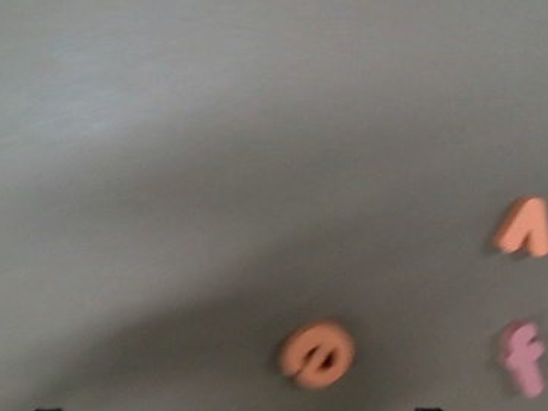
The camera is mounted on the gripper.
viewer distance to the spot at column 107, row 29 (centimeters):
21.9
camera-to-spot at column 380, row 52 distance (centimeters):
23.6
distance from camera to the spot at column 468, row 163 (centimeters):
24.8
camera depth of the spot at column 49, row 147 (centimeters):
22.1
the spot at column 61, row 173 depth estimate (centimeters):
22.3
camera depth of the spot at column 386, row 88 (centimeters):
23.9
viewer distance to the spot at column 406, row 26 (centimeters):
23.7
